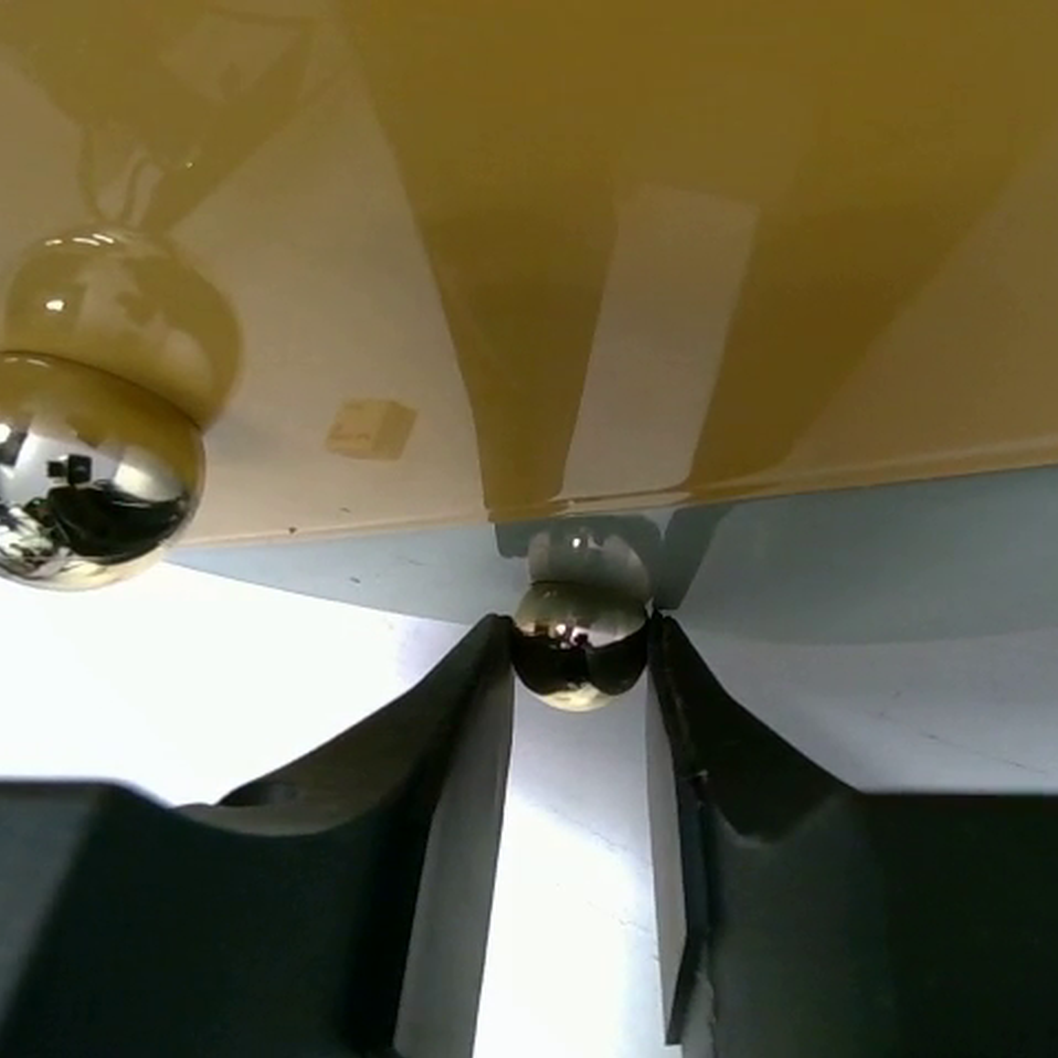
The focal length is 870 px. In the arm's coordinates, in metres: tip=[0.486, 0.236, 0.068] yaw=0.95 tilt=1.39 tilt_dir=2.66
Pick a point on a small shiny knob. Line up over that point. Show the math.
Small shiny knob: pixel (60, 469)
Spot straight below the gripper: (582, 639)
Gap right in the image ≈ 0.010 m, after correcting for the viewing angle (in raw pixels, the point is left of the landing spot)
Gap up in the image ≈ -0.011 m, after correcting for the viewing angle (in raw pixels, the point is above the landing spot)
Image right, in the arm's axes = (cos(yaw), sin(yaw)) = (cos(0.95), sin(0.95)) = (0.582, 0.813)
Image up, in the arm's axes = (-sin(yaw), cos(yaw)) = (-0.813, 0.582)
Move = gap right × image right + gap up × image up = 0.010 × (0.582, 0.813) + (-0.011) × (-0.813, 0.582) = (0.015, 0.002) m
Goal = tip + move = (0.486, 0.236) + (0.015, 0.002) = (0.501, 0.238) m
Length of the move = √(0.015² + 0.002²) = 0.015 m
Lined up before the move (within 0.02 m)? 0.015 < 0.02, so yes
